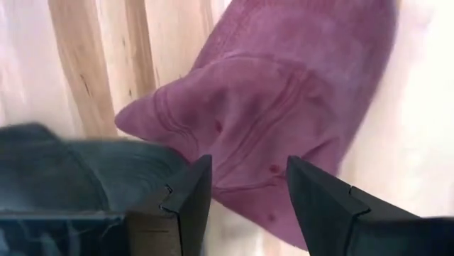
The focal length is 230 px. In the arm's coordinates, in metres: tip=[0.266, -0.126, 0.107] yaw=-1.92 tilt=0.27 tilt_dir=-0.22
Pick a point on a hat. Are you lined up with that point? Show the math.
Hat: pixel (284, 92)
Where the gripper would land: (245, 150)
Offset right in the image ≈ 0.025 m
Offset up in the image ≈ 0.040 m
Image right, in the arm's axes = (cos(yaw), sin(yaw)) = (cos(-1.92), sin(-1.92)) = (-0.342, -0.940)
Image up, in the arm's axes = (-sin(yaw), cos(yaw)) = (0.940, -0.342)
Move = offset right × image right + offset up × image up = 0.025 × (-0.342, -0.940) + 0.040 × (0.940, -0.342) = (0.029, -0.037) m
Goal = tip + move = (0.266, -0.126) + (0.029, -0.037) = (0.295, -0.163) m
Length of the move = √(0.029² + (-0.037)²) = 0.047 m
Lined up (within 0.02 m)? 0.047 ≥ 0.02, so no
